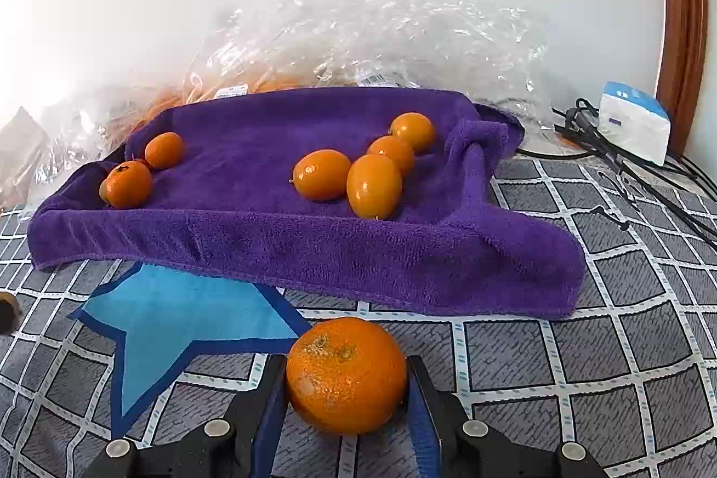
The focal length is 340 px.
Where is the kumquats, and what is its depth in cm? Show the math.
Pixel: (373, 185)
Edge pixels: (346, 183), (402, 189)
Apparent size = sqrt((402 - 346)^2 + (189 - 183)^2) = 56 px
Real size: about 3.1 cm
Depth = focal length * real size / apparent size = 340 * 3.1 / 56 = 18.8 cm
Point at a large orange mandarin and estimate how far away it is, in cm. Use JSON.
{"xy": [346, 375], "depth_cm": 9.7}
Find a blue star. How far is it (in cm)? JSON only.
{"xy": [181, 311], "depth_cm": 16.3}
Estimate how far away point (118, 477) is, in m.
0.052
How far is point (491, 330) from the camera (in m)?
0.136
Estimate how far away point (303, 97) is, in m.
0.290
